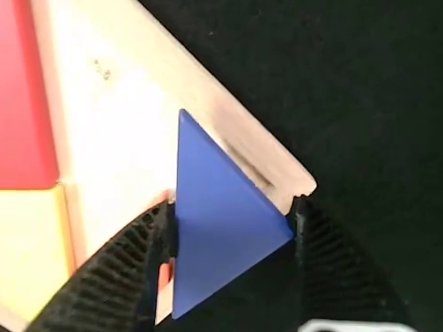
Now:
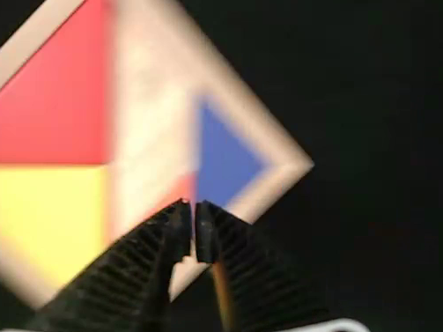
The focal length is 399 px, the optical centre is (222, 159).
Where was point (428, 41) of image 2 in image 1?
out of view
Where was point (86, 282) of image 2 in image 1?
on the gripper
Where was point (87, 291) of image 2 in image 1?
on the gripper
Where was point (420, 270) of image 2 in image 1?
out of view
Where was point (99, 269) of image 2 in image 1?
on the gripper
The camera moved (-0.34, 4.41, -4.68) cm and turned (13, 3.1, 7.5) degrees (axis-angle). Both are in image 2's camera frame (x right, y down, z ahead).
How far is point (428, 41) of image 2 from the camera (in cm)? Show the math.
In image 1: out of view, so can't triangulate
Estimated depth ~ 18.7 cm
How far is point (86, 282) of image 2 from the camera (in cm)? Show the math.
In image 1: it moves with the camera, so can't triangulate
Estimated depth ~ 9.4 cm
